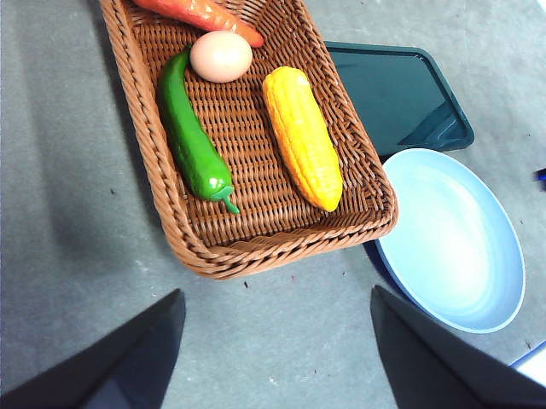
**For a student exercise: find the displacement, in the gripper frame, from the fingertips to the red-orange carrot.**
Left: 71 mm; up: 110 mm; forward: 285 mm.

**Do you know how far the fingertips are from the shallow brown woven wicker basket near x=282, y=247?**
About 135 mm.

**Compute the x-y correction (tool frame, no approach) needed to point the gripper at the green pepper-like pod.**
Left: 69 mm; up: 15 mm.

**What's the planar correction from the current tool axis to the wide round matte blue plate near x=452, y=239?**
Right: 193 mm; down: 117 mm.

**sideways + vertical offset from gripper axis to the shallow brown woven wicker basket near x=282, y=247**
Right: 1 mm; down: 46 mm.

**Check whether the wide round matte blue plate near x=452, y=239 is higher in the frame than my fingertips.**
Yes.

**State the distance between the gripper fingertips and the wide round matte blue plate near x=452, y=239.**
About 367 mm.

